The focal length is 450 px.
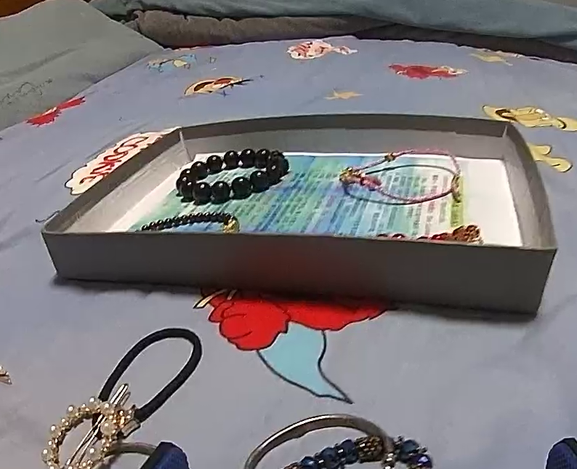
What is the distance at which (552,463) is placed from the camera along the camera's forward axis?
0.092 metres

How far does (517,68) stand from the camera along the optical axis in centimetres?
72.7

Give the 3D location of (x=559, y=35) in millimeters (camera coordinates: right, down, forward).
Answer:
(614, -521, 867)

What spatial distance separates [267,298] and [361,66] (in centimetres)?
63.5

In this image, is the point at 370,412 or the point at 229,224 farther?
the point at 229,224

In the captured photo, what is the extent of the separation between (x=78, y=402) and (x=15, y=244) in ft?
0.732

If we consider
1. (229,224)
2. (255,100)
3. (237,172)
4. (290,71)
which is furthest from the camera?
(290,71)

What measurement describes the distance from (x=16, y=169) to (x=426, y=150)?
49.0 centimetres

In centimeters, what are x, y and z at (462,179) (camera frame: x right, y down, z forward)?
(12.3, -4.3, 30.6)

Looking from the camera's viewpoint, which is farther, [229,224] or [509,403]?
[229,224]

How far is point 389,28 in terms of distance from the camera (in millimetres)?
1042

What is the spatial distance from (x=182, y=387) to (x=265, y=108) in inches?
17.23

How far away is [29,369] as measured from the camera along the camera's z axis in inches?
7.90

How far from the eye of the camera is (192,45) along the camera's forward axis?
1.184 m

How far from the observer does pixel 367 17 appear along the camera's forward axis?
104.1cm

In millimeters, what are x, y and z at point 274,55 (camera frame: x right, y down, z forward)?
(-40, -376, 886)

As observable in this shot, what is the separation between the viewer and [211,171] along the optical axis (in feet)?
1.256

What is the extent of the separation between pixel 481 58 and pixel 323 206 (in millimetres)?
721

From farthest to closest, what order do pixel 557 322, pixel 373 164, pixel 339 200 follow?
pixel 373 164 → pixel 339 200 → pixel 557 322

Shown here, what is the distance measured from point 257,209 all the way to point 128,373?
15.4cm

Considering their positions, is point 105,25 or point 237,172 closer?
point 237,172

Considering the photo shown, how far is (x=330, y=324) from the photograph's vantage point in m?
0.195

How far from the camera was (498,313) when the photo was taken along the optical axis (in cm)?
18.5
